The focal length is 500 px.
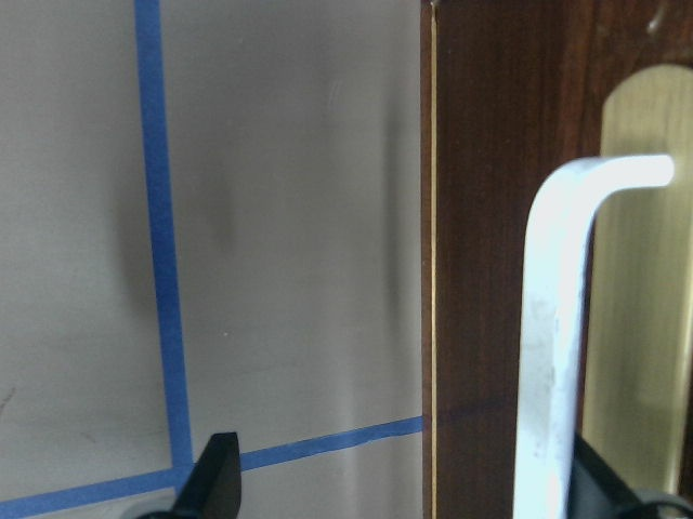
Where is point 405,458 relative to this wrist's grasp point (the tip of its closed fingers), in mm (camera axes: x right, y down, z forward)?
(21, 60, 138)

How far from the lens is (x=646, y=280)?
0.436 feet

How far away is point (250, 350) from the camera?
252 mm

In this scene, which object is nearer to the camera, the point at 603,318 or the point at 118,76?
the point at 603,318

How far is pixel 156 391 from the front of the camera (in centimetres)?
23.8

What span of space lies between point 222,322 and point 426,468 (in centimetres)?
15.3

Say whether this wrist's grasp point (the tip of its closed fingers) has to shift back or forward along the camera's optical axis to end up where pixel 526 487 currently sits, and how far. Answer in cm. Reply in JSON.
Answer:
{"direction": "back", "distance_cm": 3.1}

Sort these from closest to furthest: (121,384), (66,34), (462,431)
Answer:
(66,34) < (121,384) < (462,431)

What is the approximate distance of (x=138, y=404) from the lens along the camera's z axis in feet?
0.77

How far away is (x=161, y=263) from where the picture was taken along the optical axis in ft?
0.75

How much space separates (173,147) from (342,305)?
0.373 ft

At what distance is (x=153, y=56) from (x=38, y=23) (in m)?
0.04

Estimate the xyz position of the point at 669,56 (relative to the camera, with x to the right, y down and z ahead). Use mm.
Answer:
(89, -57, 139)

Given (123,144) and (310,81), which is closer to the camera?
(123,144)

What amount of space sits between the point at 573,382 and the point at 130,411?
0.646 feet

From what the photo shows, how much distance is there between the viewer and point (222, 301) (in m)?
0.24

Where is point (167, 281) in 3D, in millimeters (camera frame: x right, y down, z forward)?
(-84, 9, 231)

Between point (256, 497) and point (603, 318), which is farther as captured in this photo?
point (256, 497)

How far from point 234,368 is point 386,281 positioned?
9.1 cm

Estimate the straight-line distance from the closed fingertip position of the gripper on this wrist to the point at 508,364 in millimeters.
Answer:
83

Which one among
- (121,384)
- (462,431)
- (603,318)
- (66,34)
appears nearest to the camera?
(603,318)

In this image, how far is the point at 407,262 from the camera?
277mm

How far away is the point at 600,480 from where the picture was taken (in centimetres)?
11.4

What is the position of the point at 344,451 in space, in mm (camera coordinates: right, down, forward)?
(-3, 107, 282)

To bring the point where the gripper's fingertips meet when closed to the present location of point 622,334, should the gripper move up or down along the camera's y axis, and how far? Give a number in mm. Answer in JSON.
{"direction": "up", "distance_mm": 37}

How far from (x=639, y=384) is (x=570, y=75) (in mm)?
102

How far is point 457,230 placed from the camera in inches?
9.59
